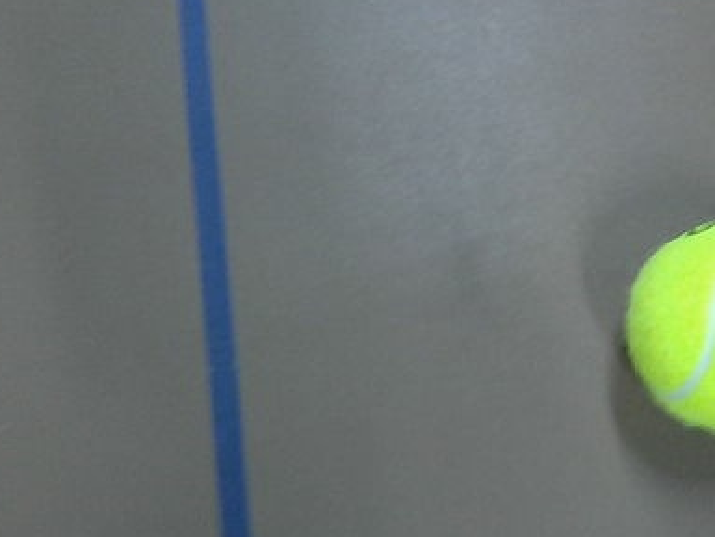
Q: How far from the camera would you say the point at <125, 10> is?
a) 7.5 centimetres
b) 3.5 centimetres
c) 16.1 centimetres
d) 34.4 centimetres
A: d
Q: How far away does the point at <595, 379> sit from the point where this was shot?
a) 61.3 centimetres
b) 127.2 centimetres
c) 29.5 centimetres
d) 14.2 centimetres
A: c
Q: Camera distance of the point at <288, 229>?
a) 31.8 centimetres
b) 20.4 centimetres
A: a
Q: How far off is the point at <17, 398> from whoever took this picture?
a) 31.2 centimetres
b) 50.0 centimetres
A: a
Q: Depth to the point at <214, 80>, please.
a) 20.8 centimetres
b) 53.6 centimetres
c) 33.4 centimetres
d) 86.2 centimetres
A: c
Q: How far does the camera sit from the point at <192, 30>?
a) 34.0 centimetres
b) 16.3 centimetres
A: a
